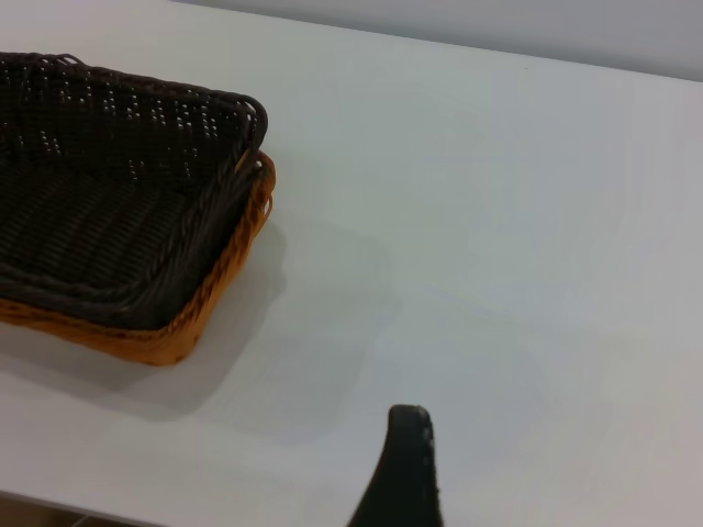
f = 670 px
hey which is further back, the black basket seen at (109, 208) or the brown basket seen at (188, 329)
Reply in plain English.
Of the black basket seen at (109, 208) and the brown basket seen at (188, 329), the one with the larger depth is the black basket.
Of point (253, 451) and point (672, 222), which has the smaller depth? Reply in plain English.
Between point (672, 222) and point (253, 451), the nearer to the camera turns out to be point (253, 451).
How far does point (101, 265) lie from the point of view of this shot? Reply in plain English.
The photo places point (101, 265) at a depth of 55.7 cm.
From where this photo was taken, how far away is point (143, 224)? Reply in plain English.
The distance between the camera and point (143, 224) comes out to 58.2 cm.
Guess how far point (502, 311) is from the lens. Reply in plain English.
In camera coordinates, point (502, 311) has a depth of 55.1 cm.
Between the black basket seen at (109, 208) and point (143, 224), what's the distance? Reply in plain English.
Taking depth into account, the black basket seen at (109, 208) and point (143, 224) are 3.7 cm apart.
